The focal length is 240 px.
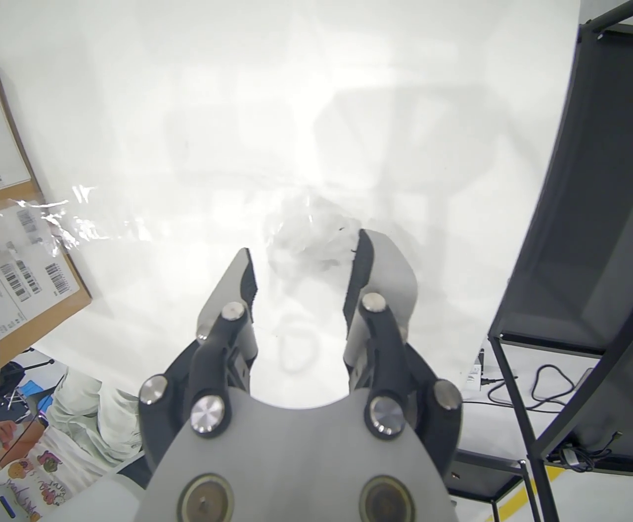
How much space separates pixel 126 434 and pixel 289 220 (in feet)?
3.279

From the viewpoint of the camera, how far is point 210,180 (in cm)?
13.5

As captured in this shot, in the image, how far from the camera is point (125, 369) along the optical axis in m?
0.324

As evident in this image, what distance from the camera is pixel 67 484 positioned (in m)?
0.686

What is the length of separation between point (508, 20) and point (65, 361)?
698 millimetres

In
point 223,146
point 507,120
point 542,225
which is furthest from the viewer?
point 542,225

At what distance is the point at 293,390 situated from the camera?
0.208 meters

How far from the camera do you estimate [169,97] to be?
11.9cm

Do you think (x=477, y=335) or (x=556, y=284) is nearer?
(x=477, y=335)

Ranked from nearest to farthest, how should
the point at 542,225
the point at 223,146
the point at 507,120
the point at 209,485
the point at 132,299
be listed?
the point at 209,485
the point at 507,120
the point at 223,146
the point at 132,299
the point at 542,225

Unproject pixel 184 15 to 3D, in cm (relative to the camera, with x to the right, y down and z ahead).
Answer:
(-5.4, -10.8, 9.8)

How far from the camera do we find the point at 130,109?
13.0 centimetres

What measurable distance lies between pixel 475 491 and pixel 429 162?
180.8 centimetres

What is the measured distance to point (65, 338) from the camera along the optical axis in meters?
0.360

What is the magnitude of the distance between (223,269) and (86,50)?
0.152 m

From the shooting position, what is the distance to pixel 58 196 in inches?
7.58

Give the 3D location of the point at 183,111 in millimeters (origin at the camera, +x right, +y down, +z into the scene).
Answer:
(-64, -74, 120)

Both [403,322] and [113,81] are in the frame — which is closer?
[403,322]

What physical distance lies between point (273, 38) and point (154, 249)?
16.2cm

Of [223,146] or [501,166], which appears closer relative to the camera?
[501,166]

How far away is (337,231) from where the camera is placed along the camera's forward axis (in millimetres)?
124

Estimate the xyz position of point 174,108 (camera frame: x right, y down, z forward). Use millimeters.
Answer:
(-69, -77, 121)

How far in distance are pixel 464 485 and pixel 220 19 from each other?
1.843m
